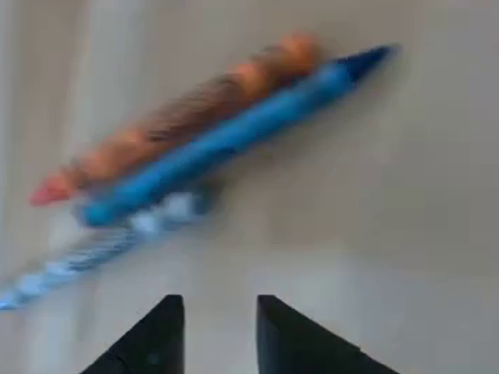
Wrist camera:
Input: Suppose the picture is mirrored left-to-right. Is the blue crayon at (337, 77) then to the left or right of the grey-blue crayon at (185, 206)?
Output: Left
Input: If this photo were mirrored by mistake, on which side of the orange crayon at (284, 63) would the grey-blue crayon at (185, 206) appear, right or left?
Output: Right
